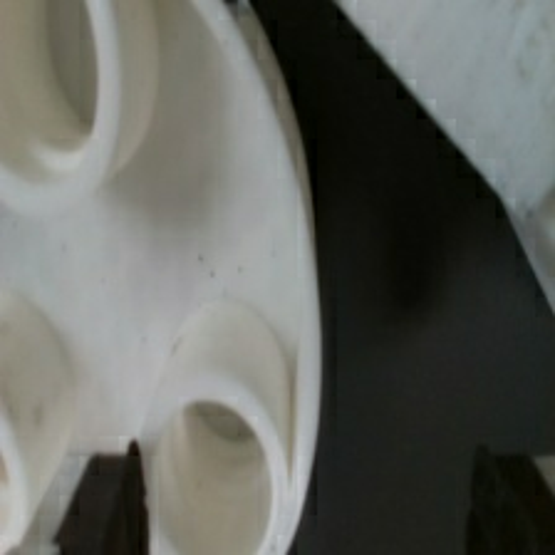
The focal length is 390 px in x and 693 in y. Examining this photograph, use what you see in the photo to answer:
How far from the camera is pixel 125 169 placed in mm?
90

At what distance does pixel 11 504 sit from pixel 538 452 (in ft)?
0.44

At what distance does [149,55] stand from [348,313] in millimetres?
60

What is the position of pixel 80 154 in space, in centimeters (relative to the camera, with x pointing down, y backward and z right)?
(-1.3, -7.8, -4.0)

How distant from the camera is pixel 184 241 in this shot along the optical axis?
0.09m

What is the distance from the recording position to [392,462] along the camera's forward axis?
11.4cm

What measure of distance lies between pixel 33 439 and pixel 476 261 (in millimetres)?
108

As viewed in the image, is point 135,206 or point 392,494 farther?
point 392,494

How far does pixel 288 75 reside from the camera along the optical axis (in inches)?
3.61

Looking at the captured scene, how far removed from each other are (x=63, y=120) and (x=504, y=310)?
0.362 feet

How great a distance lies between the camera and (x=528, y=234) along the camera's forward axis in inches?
3.69

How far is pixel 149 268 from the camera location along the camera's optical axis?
0.09 metres

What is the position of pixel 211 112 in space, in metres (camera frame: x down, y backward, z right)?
(-0.020, -0.087, -0.015)

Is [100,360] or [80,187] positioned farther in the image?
[100,360]

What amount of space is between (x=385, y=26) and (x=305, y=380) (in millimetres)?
38

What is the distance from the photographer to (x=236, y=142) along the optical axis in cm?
8.7

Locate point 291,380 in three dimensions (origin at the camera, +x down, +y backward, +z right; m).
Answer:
(0.014, -0.093, 0.002)

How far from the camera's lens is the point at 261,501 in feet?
0.30

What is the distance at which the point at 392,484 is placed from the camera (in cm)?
11.6

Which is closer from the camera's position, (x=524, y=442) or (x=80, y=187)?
(x=80, y=187)

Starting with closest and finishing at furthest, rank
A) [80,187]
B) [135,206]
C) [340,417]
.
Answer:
1. [80,187]
2. [135,206]
3. [340,417]

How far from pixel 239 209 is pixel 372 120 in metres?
0.03

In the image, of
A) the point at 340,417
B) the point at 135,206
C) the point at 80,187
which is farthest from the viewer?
the point at 340,417
